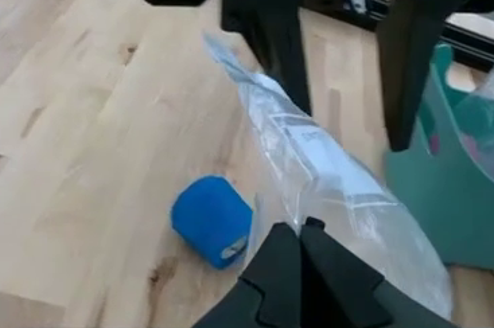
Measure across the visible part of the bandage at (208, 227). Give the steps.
Real size: about 5.3 cm
Edges: (189, 247), (240, 196)
Apparent size = sqrt((240 - 189)^2 + (247 - 196)^2) = 72 px
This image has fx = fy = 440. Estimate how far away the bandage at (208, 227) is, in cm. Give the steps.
Distance = focal length * real size / apparent size = 440 * 5.3 / 72 = 32.4 cm
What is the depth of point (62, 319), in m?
0.282
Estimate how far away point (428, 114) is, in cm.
38.5
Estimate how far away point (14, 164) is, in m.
0.341
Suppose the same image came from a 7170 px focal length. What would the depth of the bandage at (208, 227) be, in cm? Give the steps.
Distance = focal length * real size / apparent size = 7170 * 5.3 / 72 = 527.8 cm
